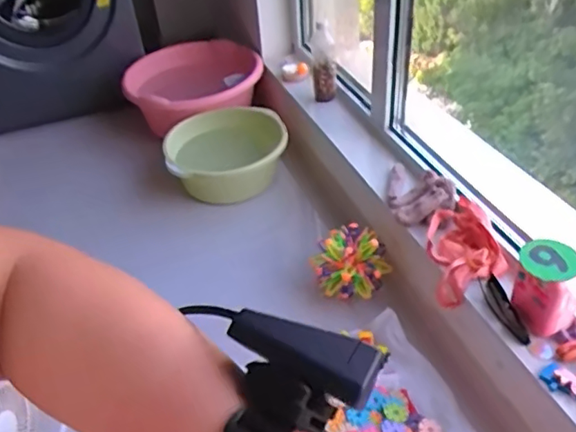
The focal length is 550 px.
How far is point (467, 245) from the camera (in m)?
1.027
